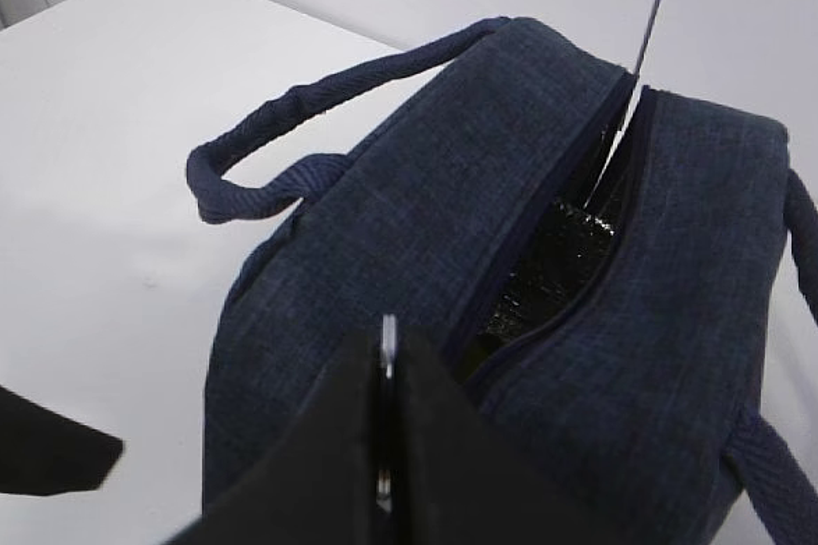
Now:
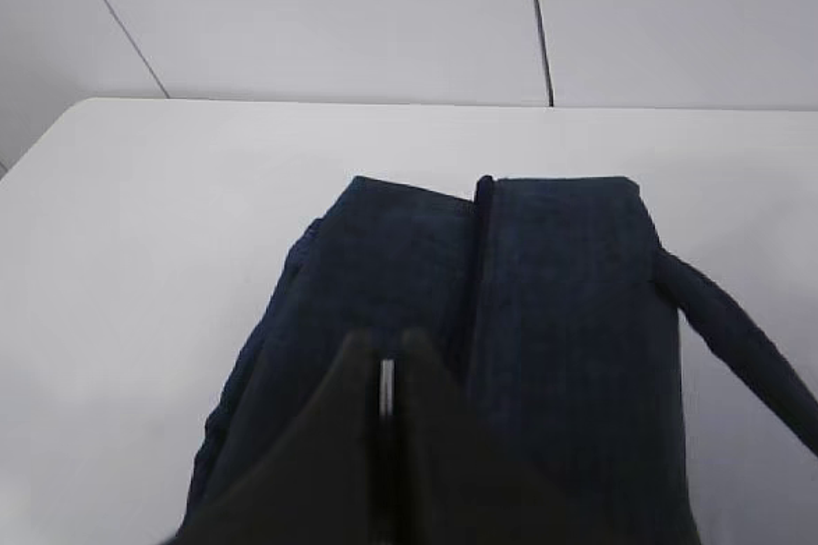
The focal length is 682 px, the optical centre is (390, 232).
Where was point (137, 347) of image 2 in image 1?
[151, 201]
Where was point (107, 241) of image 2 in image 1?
[149, 97]
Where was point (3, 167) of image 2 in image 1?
[46, 3]
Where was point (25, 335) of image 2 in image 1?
[41, 152]
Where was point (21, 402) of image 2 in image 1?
[19, 211]
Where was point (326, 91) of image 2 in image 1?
[406, 38]
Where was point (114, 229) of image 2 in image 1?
[159, 88]
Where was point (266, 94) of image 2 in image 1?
[346, 20]
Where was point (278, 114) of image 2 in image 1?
[351, 43]
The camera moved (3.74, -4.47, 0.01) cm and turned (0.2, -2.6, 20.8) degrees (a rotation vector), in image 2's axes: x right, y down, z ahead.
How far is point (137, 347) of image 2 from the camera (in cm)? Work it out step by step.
In image 1: (151, 201)
Lens distortion: small
Without the rotation = (151, 201) rotated by (-0.2, 2.6, -20.8) degrees = (189, 284)
Disparity in y = 284 − 347 = -63 px
Pixels from centre = 284 − 232 = 52 px
Depth = (focal length × move down − pixels from centre × move ahead) ÷ disparity = (682 × (-4.47) − 52 × 0.01) ÷ (-63) = (-3048.54 − 0.52) ÷ (-63) = -3049.06 ÷ (-63) = 48.4 cm
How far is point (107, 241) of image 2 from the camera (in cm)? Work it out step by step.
In image 1: (149, 97)
Lens distortion: small
Without the rotation = (149, 97) rotated by (-0.2, 2.6, -20.8) degrees = (152, 189)
Disparity in y = 189 − 241 = -52 px
Pixels from centre = 189 − 232 = -43 px
Depth = (focal length × move down − pixels from centre × move ahead) ÷ disparity = (682 × (-4.47) − (-43) × 0.01) ÷ (-52) = (-3048.54 − (-0.43)) ÷ (-52) = -3048.11 ÷ (-52) = 58.6 cm
